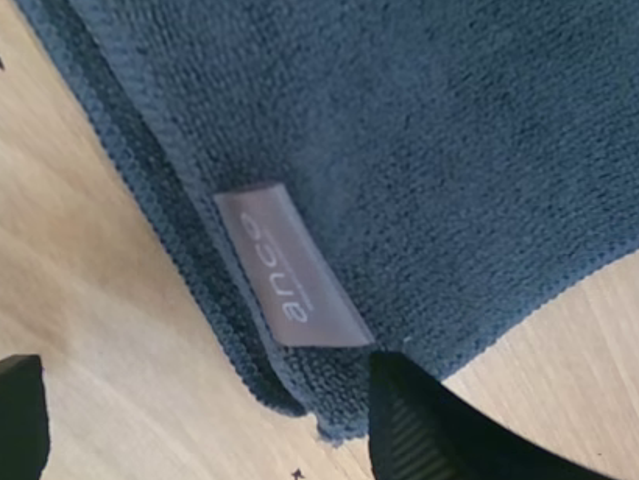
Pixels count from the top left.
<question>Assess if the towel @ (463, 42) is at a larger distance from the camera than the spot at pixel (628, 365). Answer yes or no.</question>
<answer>no</answer>
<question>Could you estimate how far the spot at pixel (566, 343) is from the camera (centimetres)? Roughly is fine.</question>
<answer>about 17 cm</answer>
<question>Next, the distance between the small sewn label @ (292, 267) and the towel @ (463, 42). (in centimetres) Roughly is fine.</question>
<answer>about 6 cm</answer>
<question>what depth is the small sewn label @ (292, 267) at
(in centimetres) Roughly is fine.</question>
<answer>about 13 cm</answer>
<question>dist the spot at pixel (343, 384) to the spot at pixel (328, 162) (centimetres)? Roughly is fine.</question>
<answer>about 5 cm</answer>
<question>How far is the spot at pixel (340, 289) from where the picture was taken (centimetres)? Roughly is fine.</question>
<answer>about 14 cm</answer>
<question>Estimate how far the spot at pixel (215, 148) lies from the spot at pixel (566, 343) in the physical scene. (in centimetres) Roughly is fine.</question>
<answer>about 11 cm</answer>
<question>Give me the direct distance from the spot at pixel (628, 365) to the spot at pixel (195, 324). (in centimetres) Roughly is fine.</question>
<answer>about 13 cm</answer>
